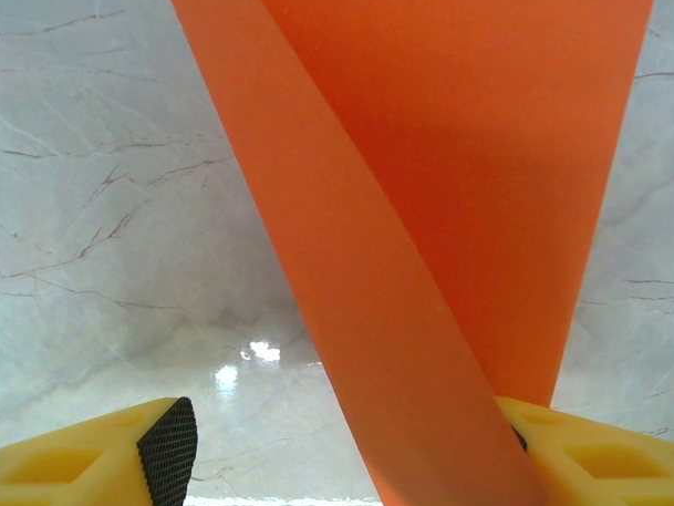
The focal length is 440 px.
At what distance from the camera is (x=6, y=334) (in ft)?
0.34

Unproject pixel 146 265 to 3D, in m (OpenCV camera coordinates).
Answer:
(-0.044, 0.003, 0.100)

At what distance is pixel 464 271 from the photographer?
104 mm

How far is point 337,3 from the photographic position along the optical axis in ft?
0.29

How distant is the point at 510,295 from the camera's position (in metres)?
0.11

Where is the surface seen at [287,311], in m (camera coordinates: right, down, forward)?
(-0.012, 0.014, 0.106)

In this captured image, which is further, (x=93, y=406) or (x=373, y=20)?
(x=93, y=406)

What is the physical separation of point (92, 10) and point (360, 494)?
0.13 metres

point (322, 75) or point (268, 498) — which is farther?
point (268, 498)

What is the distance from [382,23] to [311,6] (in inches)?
0.59

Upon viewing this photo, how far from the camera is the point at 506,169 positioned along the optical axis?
9.9 centimetres

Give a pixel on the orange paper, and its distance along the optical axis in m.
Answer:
(444, 187), 0.099 m

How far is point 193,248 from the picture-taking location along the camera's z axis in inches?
3.93

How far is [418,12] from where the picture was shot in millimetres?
89

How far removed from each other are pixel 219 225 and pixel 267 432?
0.06 metres

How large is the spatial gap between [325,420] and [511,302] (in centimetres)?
5.6

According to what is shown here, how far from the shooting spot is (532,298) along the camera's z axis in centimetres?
10.7
